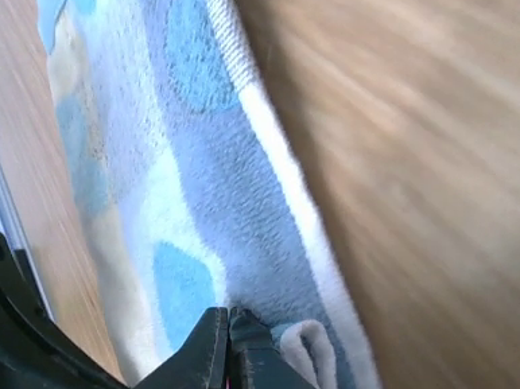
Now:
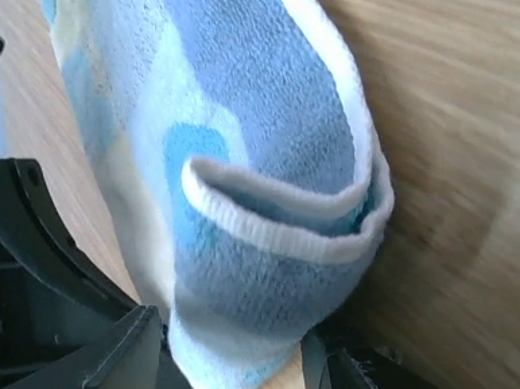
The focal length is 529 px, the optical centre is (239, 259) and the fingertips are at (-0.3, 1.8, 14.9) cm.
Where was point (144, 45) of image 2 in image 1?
[143, 151]
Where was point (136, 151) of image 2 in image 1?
[126, 232]
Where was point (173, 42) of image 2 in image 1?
[171, 172]
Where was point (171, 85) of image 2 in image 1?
[169, 212]
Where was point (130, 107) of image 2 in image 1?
[123, 189]
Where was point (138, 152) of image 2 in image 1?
[127, 234]
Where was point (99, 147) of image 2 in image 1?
[89, 209]
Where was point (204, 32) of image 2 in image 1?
[203, 186]
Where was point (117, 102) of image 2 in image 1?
[111, 178]
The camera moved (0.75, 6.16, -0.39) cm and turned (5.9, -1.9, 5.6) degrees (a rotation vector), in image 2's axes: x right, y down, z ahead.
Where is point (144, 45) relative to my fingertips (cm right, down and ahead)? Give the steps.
Same point in image 1: (143, 151)
Lens distortion: small
Without the rotation = (143, 151) rotated by (-5.9, 1.9, -5.6) degrees = (155, 216)
Disparity in y = 216 − 45 = 171 px
Pixels from centre = 216 − 259 = -43 px
Depth = (focal length × move down − pixels from centre × move ahead) ÷ disparity = (529 × 6.16 − (-43) × (-0.39)) ÷ 171 = (3258.64 − 16.77) ÷ 171 = 3241.87 ÷ 171 = 19.0 cm
Right of the camera = (x − centre x) × depth ÷ focal length = (144 − 239) × 19.0 ÷ 529 = -3.4 cm
Down from the camera = (y − centre y) × depth ÷ focal length = (45 − 259) × 19.0 ÷ 529 = -7.7 cm
From the fingertips = (right, down, depth) − fingertips = (-3.4, -7.7, 19.0) − (-0.3, 1.8, 14.9) = (-3.1, -9.5, 4.1) cm
Between the fingers? no
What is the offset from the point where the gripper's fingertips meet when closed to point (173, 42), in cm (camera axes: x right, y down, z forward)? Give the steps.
Same point in image 1: (171, 172)
Lens distortion: small
Without the rotation = (171, 172) rotated by (-5.9, 1.9, -5.6) degrees = (184, 233)
Disparity in y = 233 − 42 = 191 px
Pixels from centre = 233 − 259 = -26 px
Depth = (focal length × move down − pixels from centre × move ahead) ÷ disparity = (529 × 6.16 − (-26) × (-0.39)) ÷ 191 = (3258.64 − 10.14) ÷ 191 = 3248.5 ÷ 191 = 17.0 cm
Right of the camera = (x − centre x) × depth ÷ focal length = (173 − 239) × 17.0 ÷ 529 = -2.1 cm
Down from the camera = (y − centre y) × depth ÷ focal length = (42 − 259) × 17.0 ÷ 529 = -7.0 cm
From the fingertips = (right, down, depth) − fingertips = (-2.1, -7.0, 17.0) − (-0.3, 1.8, 14.9) = (-1.8, -8.8, 2.1) cm
Between the fingers? no
